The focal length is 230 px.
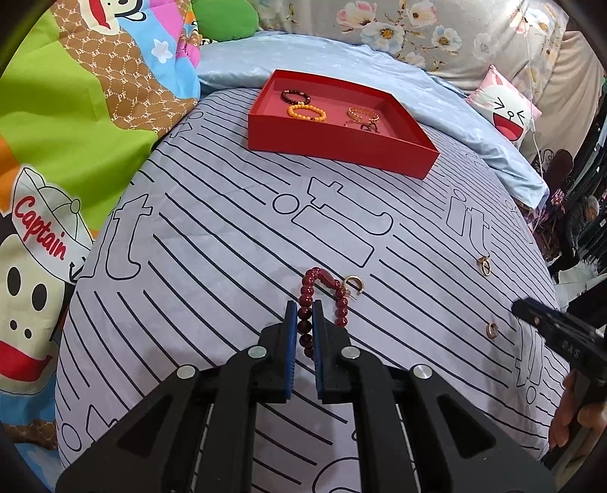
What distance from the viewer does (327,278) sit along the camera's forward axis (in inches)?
6.76

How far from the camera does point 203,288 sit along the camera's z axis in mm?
158

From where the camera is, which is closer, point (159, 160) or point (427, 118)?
point (159, 160)

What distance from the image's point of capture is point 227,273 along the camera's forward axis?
6.61 inches

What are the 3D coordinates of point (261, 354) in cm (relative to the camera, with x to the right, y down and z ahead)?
(-1.4, 3.6, 7.1)

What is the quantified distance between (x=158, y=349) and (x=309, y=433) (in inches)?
4.47

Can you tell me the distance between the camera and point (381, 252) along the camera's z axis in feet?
0.666

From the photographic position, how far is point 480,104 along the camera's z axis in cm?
73.7

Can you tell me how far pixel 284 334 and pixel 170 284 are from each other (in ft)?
0.371

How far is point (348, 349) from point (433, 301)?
14.9 centimetres

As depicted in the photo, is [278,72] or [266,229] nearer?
[266,229]

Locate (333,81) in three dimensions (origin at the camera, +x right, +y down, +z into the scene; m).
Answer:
(0.057, -0.319, 0.367)

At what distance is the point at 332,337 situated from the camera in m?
0.086

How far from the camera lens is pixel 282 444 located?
107 millimetres

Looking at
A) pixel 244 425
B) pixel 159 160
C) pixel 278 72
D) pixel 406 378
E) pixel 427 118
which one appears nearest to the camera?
pixel 244 425

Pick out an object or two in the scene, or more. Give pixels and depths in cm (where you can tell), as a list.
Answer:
- gold ear cuff (354, 284): 18.1 cm
- dark red bead bracelet (325, 283)
- colourful cartoon blanket (57, 133)
- red tray (342, 148): 25.3 cm

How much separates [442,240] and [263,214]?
19.3 centimetres

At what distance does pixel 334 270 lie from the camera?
185mm
